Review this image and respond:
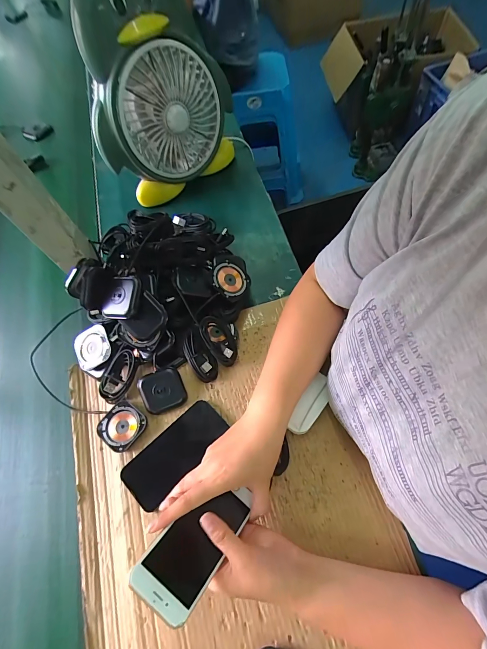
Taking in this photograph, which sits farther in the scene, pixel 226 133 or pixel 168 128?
pixel 226 133

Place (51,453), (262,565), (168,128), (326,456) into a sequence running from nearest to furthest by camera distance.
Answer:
(262,565)
(326,456)
(51,453)
(168,128)

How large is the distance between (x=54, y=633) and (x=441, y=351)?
626mm

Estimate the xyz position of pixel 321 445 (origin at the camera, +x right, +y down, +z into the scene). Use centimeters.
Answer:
(10.8, 16.8, 38.5)

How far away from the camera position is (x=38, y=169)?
0.799 metres

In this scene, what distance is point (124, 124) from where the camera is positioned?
1.842 ft

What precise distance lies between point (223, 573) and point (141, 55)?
68.7 centimetres

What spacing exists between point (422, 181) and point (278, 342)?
0.752 ft

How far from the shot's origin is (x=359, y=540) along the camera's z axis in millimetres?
325

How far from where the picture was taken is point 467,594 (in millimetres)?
247

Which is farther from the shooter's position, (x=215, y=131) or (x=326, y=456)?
(x=215, y=131)

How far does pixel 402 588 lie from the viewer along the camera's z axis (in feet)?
0.876

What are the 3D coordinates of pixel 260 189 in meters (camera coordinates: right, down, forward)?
(0.042, -0.270, 0.652)

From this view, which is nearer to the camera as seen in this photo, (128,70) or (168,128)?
(128,70)

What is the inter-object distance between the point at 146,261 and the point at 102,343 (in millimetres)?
137

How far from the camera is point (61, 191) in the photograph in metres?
0.829

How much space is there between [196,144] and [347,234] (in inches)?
18.02

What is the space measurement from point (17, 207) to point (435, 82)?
194.9 centimetres

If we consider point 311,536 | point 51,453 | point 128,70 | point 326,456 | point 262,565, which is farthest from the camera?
point 128,70

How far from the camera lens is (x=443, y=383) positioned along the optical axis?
23.0 centimetres

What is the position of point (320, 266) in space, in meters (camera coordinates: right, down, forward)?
(0.106, -0.072, 0.403)

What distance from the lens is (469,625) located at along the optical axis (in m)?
0.230

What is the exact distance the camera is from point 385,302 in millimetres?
279
